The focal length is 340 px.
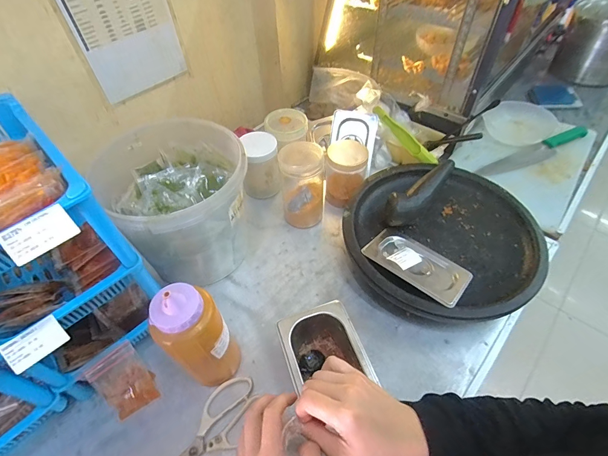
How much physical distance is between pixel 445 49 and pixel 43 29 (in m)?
0.85

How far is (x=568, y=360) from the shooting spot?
4.740ft

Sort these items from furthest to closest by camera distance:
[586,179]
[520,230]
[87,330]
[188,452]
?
[586,179]
[520,230]
[87,330]
[188,452]

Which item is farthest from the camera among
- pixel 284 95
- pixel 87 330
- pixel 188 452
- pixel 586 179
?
pixel 284 95

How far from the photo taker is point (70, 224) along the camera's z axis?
1.131 ft

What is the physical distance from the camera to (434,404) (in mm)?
346

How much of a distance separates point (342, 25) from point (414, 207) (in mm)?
539

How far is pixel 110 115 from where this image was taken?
763 millimetres

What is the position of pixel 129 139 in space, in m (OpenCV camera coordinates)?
(-0.318, -0.161, 0.611)

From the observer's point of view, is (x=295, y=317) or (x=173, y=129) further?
(x=173, y=129)

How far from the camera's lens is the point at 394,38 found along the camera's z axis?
83.2 centimetres

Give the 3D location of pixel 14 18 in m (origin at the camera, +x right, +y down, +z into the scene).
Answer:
(-0.485, -0.351, 0.563)

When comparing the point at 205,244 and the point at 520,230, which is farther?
the point at 520,230

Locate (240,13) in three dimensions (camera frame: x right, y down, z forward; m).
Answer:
(-0.166, -0.566, 0.885)

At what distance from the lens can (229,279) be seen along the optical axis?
0.68 m

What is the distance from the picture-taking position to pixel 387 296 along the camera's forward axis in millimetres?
585

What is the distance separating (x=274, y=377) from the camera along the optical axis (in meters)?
0.56

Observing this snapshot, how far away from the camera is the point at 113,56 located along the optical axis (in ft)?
2.32

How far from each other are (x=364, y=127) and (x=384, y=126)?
5.1 cm

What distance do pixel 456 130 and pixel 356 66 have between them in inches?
12.64

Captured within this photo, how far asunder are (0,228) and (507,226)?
0.79m

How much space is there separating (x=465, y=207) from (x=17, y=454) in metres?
0.90

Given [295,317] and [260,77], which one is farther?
[260,77]
